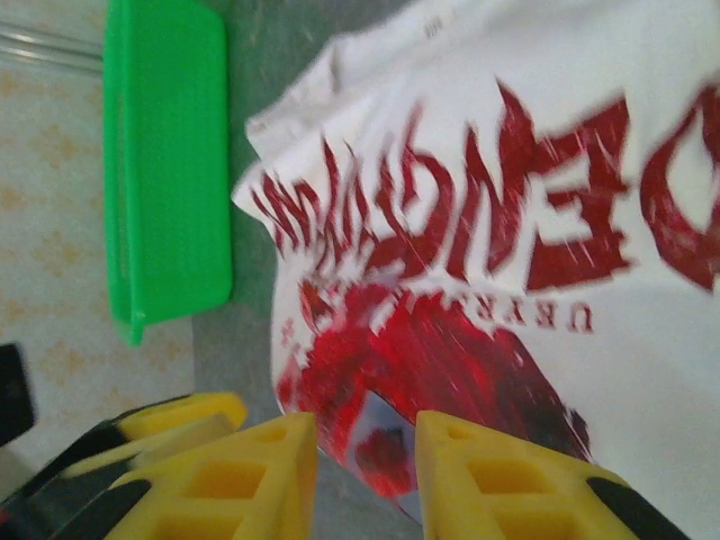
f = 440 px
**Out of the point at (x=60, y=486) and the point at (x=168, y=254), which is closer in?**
point at (x=60, y=486)

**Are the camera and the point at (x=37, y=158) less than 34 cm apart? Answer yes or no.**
No.

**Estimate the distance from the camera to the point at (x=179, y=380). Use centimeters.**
65.4

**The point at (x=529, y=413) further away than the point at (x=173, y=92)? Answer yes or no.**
No.

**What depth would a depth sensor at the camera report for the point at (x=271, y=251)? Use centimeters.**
36.8

